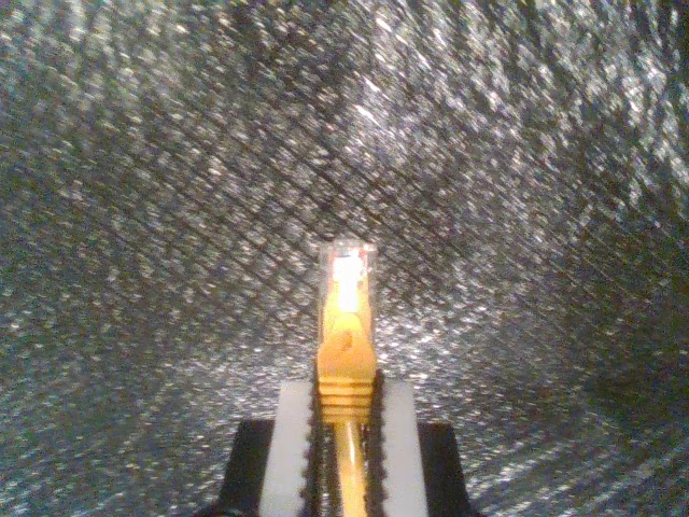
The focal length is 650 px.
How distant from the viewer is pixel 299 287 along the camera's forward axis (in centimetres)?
24.8

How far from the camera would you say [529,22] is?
0.771ft

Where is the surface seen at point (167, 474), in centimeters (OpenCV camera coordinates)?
(-7.2, 8.5, 25.8)

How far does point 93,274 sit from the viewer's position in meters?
0.240

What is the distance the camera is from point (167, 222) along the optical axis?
23.9 cm

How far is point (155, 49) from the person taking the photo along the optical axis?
0.226m

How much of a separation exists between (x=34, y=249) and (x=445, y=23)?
0.167m

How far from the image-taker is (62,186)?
0.233 meters

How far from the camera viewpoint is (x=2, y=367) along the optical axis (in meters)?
0.245

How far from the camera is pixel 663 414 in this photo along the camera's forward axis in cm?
27.0

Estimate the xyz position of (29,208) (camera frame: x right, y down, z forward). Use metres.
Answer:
(-0.114, -0.017, 0.233)

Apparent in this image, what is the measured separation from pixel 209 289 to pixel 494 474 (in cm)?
13.7

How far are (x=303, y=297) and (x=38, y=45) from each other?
126mm

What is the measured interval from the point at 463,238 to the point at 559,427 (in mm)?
88

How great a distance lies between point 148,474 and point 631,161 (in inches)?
8.69

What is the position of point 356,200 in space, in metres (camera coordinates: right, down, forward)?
(0.002, -0.021, 0.243)

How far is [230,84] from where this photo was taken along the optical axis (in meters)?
0.230

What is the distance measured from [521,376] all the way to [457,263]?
0.054 m
